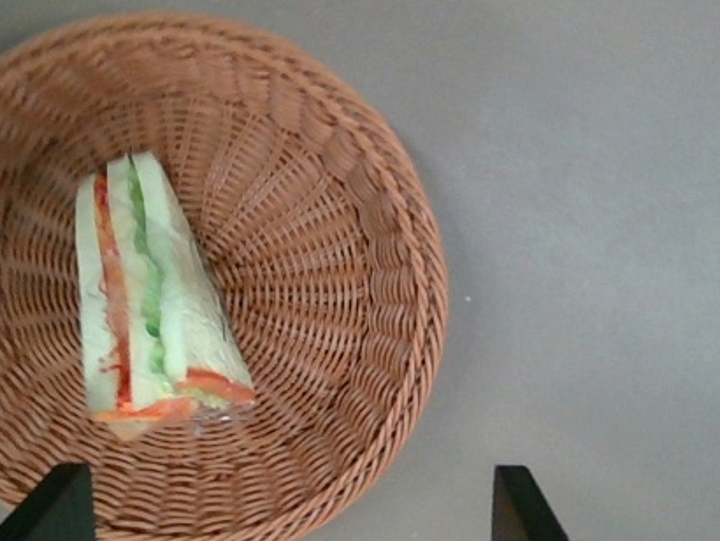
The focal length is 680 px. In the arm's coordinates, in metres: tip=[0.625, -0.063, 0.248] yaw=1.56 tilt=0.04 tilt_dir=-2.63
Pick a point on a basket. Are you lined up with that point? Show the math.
Basket: pixel (345, 267)
Where the gripper would land: (333, 296)
Gap right in the picture ~ 0.007 m
Gap up in the picture ~ 0.017 m
Picture right, in the arm's axes = (cos(yaw), sin(yaw)) = (cos(1.56), sin(1.56)) = (0.011, 1.000)
Picture up, in the arm's axes = (-sin(yaw), cos(yaw)) = (-1.000, 0.011)
Move = gap right * picture right + gap up * picture up = 0.007 * (0.011, 1.000) + 0.017 * (-1.000, 0.011) = (-0.017, 0.007) m
Target = tip + move = (0.625, -0.063) + (-0.017, 0.007) = (0.608, -0.056) m
Distance to move = sqrt((-0.017)**2 + 0.007**2) = 0.018 m
Lined up (within 0.02 m)? 0.018 < 0.02, so yes
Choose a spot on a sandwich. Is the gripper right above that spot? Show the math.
Sandwich: pixel (148, 299)
Where the gripper would land: (333, 296)
Gap right in the picture ~ -0.080 m
Gap up in the picture ~ 0.015 m
Picture right, in the arm's axes = (cos(yaw), sin(yaw)) = (cos(1.56), sin(1.56)) = (0.011, 1.000)
Picture up, in the arm's axes = (-sin(yaw), cos(yaw)) = (-1.000, 0.011)
Move = gap right * picture right + gap up * picture up = -0.080 * (0.011, 1.000) + 0.015 * (-1.000, 0.011) = (-0.016, -0.080) m
Target = tip + move = (0.625, -0.063) + (-0.016, -0.080) = (0.609, -0.143) m
Distance to move = sqrt((-0.016)**2 + (-0.080)**2) = 0.082 m
Lined up (within 0.02 m)? 0.082 >= 0.02, so no
